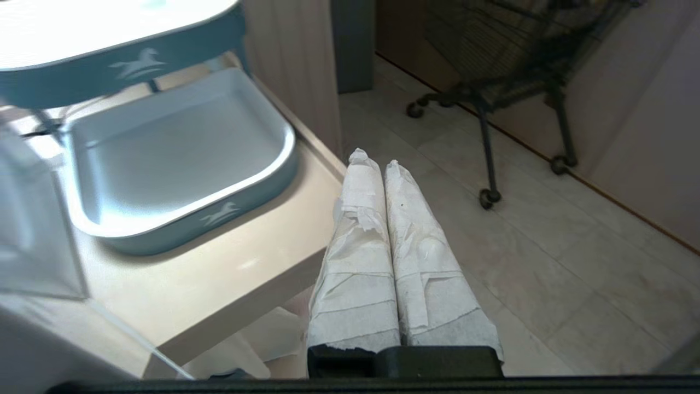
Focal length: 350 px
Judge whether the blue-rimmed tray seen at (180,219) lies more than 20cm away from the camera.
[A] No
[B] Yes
B
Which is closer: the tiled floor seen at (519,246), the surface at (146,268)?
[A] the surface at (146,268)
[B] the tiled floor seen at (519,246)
A
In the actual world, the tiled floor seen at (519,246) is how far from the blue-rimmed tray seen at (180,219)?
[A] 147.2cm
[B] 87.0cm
A
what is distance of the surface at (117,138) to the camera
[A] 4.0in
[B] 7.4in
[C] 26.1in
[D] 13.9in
C
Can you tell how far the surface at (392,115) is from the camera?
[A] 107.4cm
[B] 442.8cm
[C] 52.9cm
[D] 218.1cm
D
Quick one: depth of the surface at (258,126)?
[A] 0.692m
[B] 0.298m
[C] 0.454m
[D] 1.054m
A
